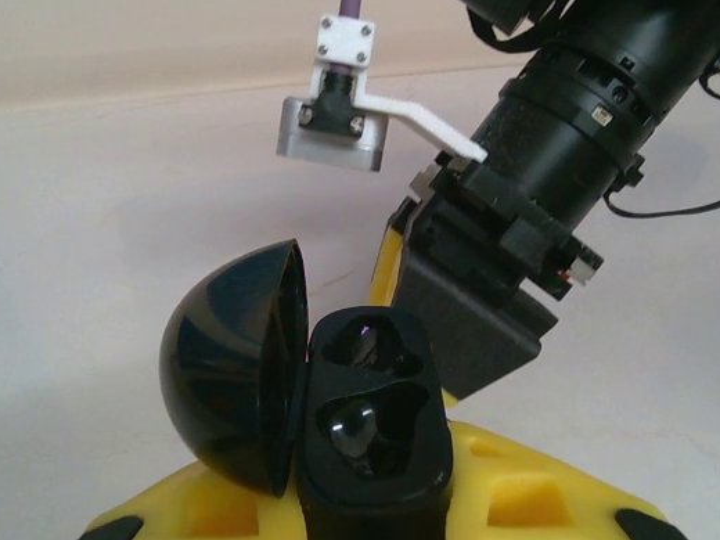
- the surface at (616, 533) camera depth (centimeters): 6
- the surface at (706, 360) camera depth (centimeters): 33
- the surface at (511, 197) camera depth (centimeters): 18
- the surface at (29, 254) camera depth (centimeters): 34
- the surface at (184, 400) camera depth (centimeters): 7
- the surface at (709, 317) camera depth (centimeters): 36
